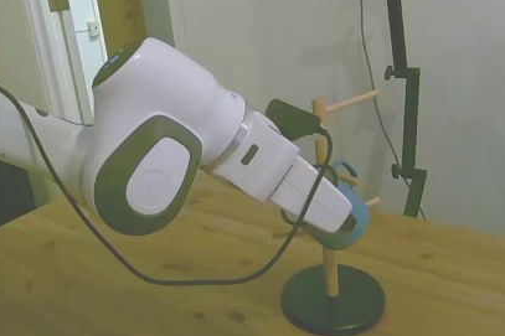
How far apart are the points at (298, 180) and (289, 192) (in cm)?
1.4
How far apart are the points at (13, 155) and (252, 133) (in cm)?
23.5
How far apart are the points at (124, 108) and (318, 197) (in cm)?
19.4
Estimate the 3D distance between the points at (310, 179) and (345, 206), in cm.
4.6
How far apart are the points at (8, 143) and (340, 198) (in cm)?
32.3
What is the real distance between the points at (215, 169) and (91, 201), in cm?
12.5
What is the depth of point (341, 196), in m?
0.456
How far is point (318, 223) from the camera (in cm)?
45.4
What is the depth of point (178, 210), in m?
0.434
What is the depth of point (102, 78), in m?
0.443
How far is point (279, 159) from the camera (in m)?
0.443
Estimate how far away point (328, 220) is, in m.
0.456
